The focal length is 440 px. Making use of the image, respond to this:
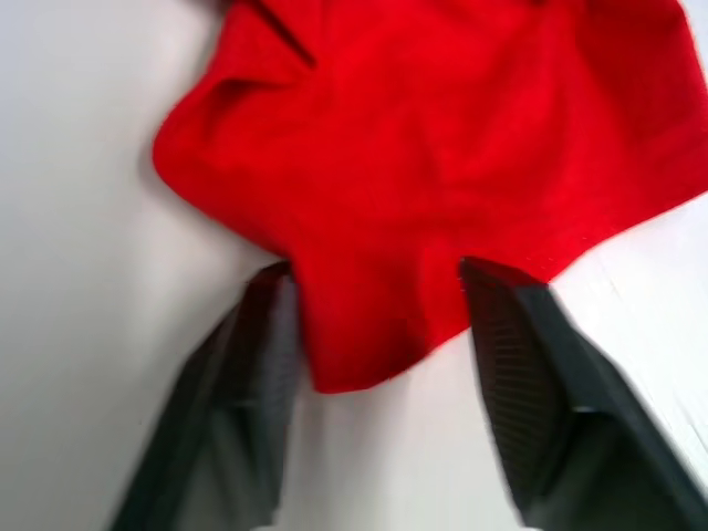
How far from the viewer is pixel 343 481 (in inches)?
3.56

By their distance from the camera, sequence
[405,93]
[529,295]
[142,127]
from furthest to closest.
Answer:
1. [405,93]
2. [142,127]
3. [529,295]

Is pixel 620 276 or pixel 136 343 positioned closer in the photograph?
pixel 136 343

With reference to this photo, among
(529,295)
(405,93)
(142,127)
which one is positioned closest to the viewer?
(529,295)

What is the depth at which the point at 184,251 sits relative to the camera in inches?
3.73

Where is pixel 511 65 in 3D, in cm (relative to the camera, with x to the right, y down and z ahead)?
(6.0, -7.5, 16.3)

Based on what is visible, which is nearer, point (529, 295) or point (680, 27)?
point (529, 295)

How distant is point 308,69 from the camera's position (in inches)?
4.68

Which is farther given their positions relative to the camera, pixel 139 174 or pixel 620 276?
pixel 620 276

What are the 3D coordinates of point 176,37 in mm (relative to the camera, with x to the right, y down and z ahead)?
(-44, -55, 105)

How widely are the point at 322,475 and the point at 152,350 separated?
43 mm

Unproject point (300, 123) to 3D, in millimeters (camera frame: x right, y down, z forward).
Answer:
(-15, -37, 116)

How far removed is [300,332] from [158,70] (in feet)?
0.231

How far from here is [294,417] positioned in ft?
0.294

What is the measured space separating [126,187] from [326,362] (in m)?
0.059

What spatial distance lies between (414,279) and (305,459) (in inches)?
1.91

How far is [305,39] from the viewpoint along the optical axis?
4.59 inches

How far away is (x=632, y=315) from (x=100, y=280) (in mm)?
156

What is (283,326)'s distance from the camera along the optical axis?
8.4 cm

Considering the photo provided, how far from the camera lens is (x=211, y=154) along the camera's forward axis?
102mm

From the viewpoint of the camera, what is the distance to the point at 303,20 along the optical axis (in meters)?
0.115

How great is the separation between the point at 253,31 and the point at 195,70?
0.019 meters

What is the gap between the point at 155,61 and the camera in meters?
0.102
